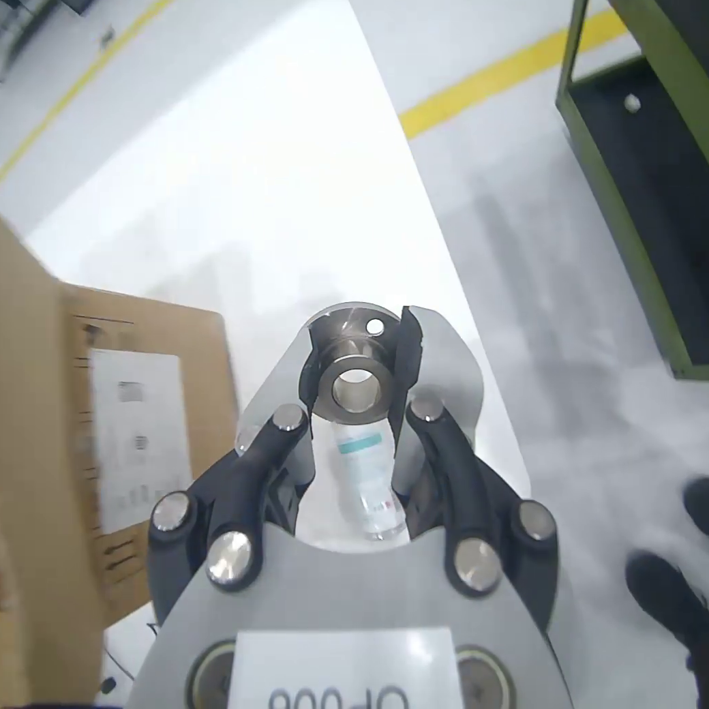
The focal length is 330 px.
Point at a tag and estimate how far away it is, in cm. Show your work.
Location: (138, 410)
Edges: (134, 352), (147, 519)
Apparent size = √((147 - 134)² + (519 - 352)²) = 168 px
Real size ≈ 12.7 cm
Distance from the camera = focal length × real size / apparent size = 330 × 12.7 / 168 = 24.9 cm
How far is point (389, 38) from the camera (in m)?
1.014
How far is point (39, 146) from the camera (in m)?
1.764
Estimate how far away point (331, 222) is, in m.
0.320
